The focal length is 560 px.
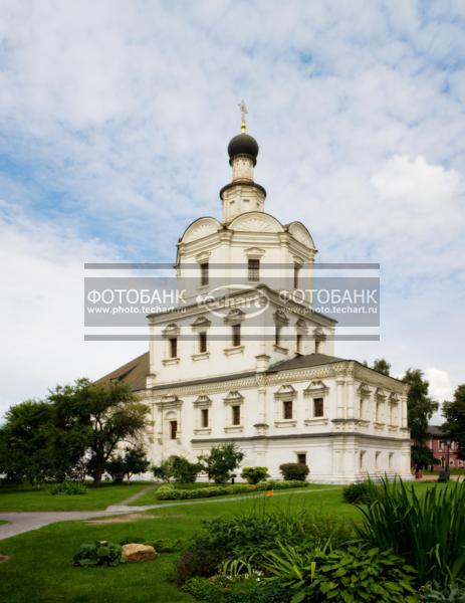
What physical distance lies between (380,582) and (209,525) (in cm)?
432

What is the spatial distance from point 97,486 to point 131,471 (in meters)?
3.55

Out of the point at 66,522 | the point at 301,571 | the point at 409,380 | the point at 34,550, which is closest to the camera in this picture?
the point at 301,571

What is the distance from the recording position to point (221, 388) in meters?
38.6

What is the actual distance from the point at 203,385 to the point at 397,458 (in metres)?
14.2

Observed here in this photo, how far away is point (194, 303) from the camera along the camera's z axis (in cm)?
4150

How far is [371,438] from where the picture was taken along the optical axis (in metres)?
34.7

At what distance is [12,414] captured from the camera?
1527 inches

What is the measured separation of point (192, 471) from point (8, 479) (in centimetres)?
1257

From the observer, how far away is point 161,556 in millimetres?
11258

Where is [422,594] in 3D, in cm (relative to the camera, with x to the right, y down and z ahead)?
(226, 349, 671)

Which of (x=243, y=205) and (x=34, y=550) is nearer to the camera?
(x=34, y=550)

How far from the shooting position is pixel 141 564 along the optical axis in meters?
10.5

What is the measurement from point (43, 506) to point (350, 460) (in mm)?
17096

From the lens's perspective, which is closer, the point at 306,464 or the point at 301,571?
the point at 301,571

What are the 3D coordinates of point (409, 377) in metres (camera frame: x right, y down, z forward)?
(17.41, 7.47, 55.50)

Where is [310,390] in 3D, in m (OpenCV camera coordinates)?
(4.76, 5.40, 34.25)

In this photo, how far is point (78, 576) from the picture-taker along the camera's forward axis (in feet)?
32.1

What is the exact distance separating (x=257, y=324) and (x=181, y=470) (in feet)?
36.2

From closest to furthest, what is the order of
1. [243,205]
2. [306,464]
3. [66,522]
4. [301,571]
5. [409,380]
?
[301,571]
[66,522]
[306,464]
[243,205]
[409,380]

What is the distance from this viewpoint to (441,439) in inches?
2312

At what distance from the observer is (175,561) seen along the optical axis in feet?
32.6

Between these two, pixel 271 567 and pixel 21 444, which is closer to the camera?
pixel 271 567
